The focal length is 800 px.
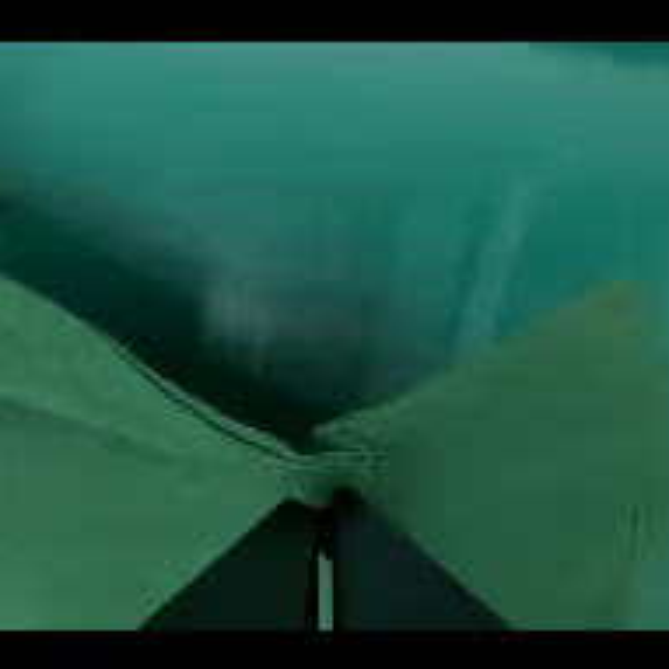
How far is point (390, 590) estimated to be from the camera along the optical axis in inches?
4.51

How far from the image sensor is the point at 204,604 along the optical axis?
109 millimetres

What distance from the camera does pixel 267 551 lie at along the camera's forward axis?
5.03 inches

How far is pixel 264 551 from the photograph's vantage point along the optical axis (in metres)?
0.13

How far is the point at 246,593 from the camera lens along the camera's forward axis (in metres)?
0.11

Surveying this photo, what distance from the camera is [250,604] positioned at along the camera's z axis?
109mm
